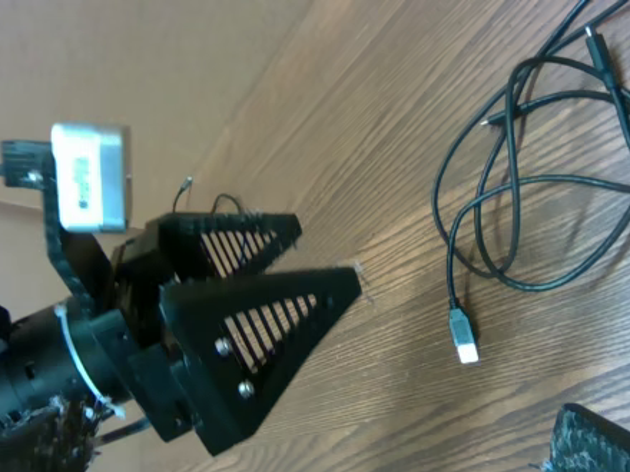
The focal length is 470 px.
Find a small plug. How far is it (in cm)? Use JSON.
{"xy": [461, 328], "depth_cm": 34.1}
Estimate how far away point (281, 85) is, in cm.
66.4
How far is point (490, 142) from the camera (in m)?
0.360
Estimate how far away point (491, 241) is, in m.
0.347
